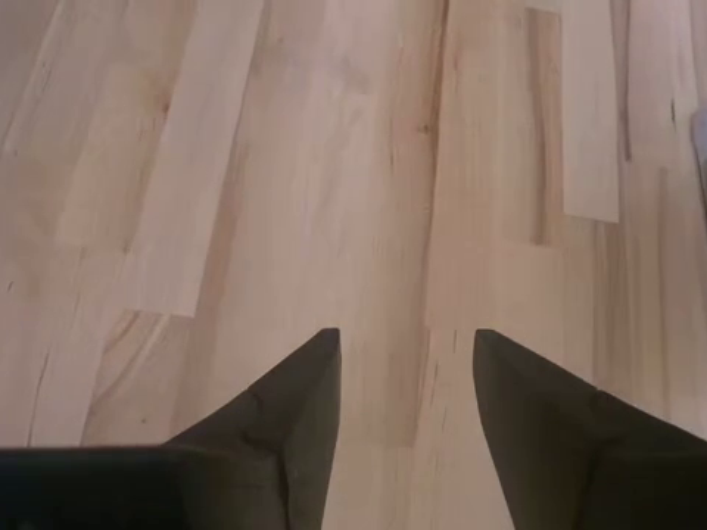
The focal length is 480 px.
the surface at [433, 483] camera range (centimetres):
27.5
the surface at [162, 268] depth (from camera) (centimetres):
29.6
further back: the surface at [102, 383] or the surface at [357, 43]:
surface at [357, 43]
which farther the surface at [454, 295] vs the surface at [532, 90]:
surface at [532, 90]
